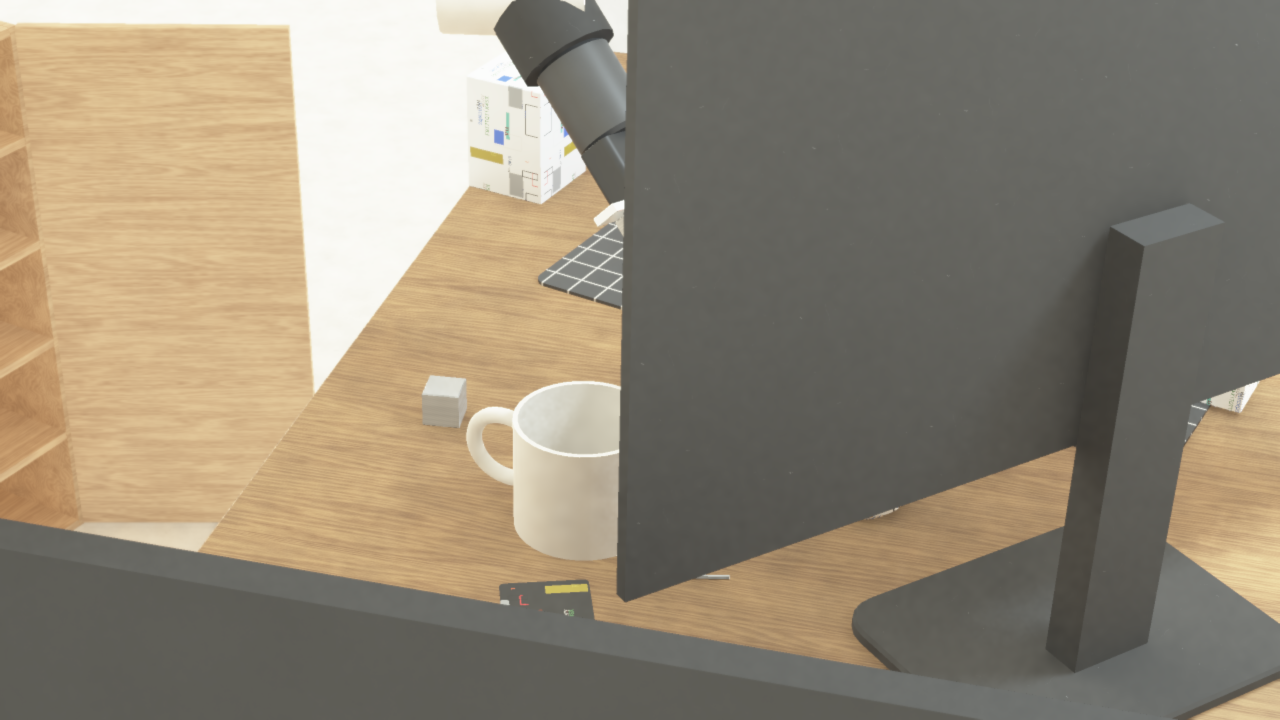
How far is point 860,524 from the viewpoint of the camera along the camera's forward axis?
130.3 centimetres

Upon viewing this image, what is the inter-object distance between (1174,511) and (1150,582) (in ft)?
0.56

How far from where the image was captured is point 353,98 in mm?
3896

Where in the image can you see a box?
[516, 136]

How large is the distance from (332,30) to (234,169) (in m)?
1.81

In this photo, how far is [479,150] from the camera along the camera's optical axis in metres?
1.69

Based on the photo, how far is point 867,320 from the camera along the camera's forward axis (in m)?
0.99

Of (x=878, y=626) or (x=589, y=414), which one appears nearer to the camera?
(x=878, y=626)

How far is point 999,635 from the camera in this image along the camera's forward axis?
119.3 cm

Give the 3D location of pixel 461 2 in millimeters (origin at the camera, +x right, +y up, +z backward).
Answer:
(-114, 228, -1322)

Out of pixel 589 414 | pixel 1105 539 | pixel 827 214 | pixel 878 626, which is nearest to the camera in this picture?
pixel 827 214

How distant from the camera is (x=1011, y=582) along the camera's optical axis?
123.7cm

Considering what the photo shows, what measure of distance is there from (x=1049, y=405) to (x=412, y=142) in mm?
2749

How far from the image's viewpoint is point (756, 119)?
0.89m

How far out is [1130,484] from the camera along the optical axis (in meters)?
1.11

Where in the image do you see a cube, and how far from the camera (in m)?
[444,401], 1.380 m

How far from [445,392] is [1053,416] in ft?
1.48

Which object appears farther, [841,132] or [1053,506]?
[1053,506]

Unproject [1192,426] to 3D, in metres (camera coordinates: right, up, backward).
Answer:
(0.375, -0.045, -1.406)
